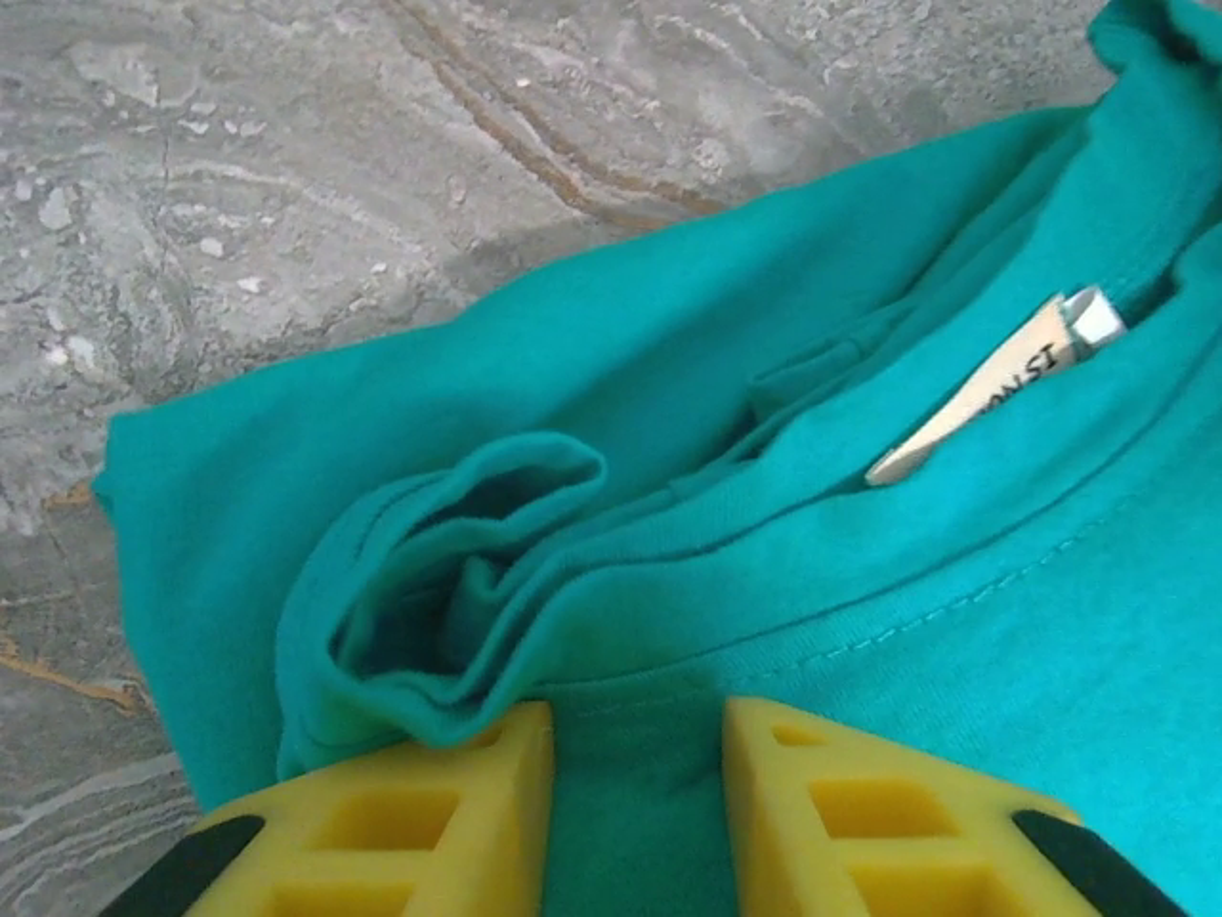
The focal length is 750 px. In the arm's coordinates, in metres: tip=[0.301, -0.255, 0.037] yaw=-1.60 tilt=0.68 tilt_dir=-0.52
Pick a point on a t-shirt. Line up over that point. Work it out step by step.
T-shirt: pixel (631, 383)
Where the gripper would land: (630, 741)
Gap right in the image ≈ 0.002 m
Gap up in the image ≈ 0.046 m
Image right, in the arm's axes = (cos(yaw), sin(yaw)) = (cos(-1.60), sin(-1.60)) = (-0.029, -1.000)
Image up, in the arm's axes = (-sin(yaw), cos(yaw)) = (1.000, -0.029)
Move = gap right × image right + gap up × image up = 0.002 × (-0.029, -1.000) + 0.046 × (1.000, -0.029) = (0.046, -0.003) m
New position = tip + move = (0.301, -0.255) + (0.046, -0.003) = (0.347, -0.258) m
Distance to move = √(0.046² + (-0.003)²) = 0.046 m
Lined up to begin with (within 0.02 m)? 0.046 ≥ 0.02, so no
